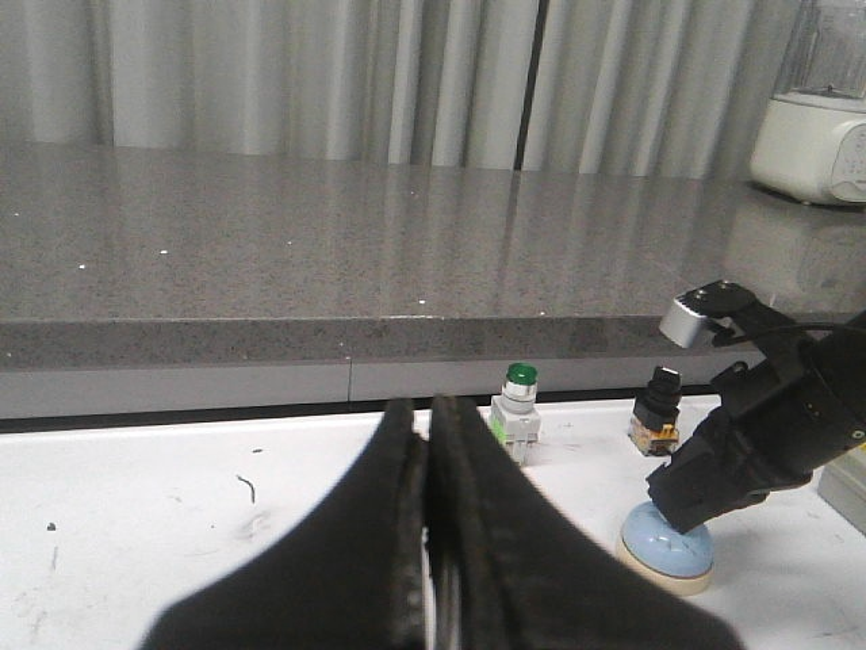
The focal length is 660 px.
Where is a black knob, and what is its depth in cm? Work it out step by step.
Location: (661, 410)
Endpoints: (652, 456), (657, 368)
Size in the image = √((657 − 652)² + (456 − 368)²) = 88 px
Real size ≈ 7.7 cm
Distance from the camera = focal length × real size / size in the image = 660 × 7.7 / 88 = 57.8 cm
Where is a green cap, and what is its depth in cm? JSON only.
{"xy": [522, 373], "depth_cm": 52.4}
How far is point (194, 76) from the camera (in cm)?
105.9
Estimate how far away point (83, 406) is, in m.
0.54
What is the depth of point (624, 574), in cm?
6.9
